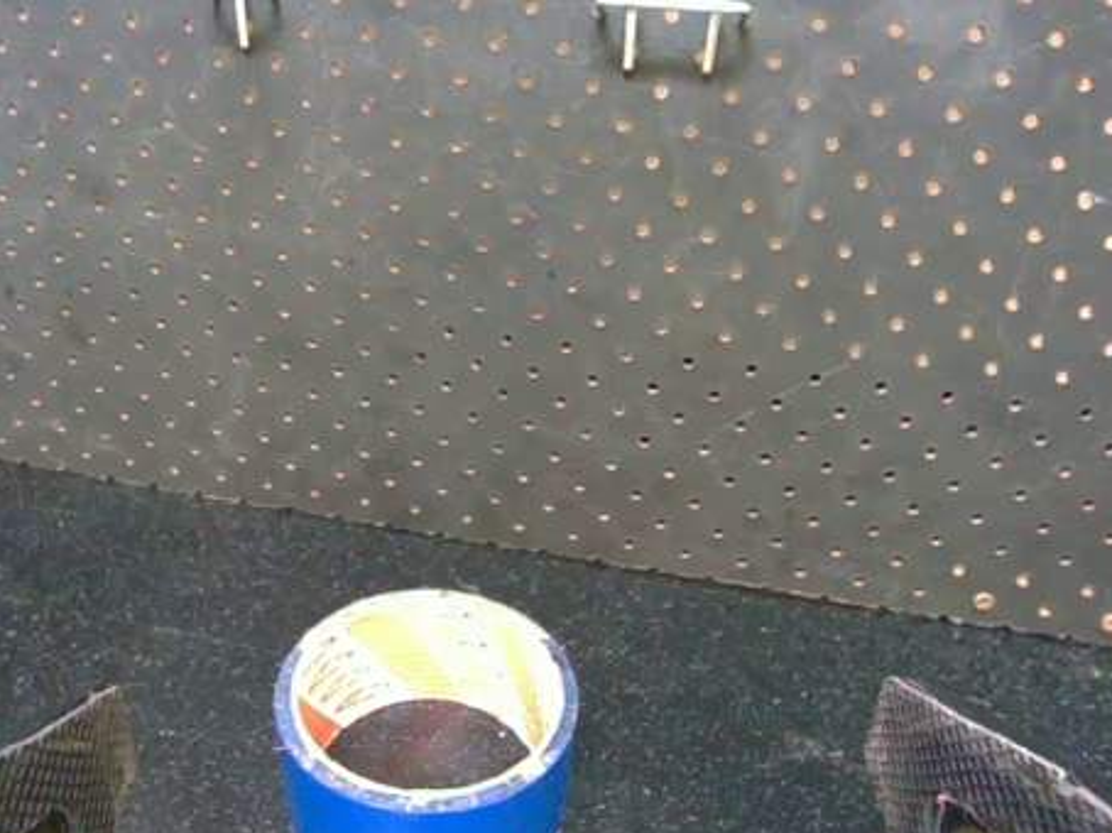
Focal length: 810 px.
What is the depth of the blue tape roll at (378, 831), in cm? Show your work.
Physical size ≈ 8.4 cm
Edges: (280, 736), (571, 736)
Size in pixels = 571 − 280 = 291 px
Distance from the camera = focal length × physical size / size in pixels = 810 × 8.4 / 291 = 23.4 cm
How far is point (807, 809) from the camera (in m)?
0.270
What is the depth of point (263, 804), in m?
0.263
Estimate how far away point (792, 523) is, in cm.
35.2
